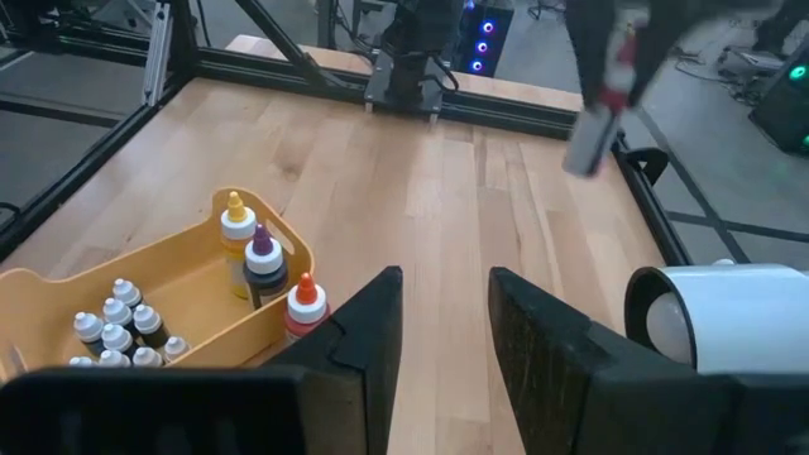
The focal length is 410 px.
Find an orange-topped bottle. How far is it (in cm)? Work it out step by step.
Location: (307, 309)
Opposite edges: (285, 321), (322, 289)
Apparent size = sqrt((322 - 285)**2 + (321 - 289)**2) = 49 px
True size ~ 3.6 cm
Depth = focal length * true size / apparent size = 410 * 3.6 / 49 = 30.1 cm
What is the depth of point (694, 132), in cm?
273.5
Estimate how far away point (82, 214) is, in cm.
43.8
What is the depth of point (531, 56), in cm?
326.1
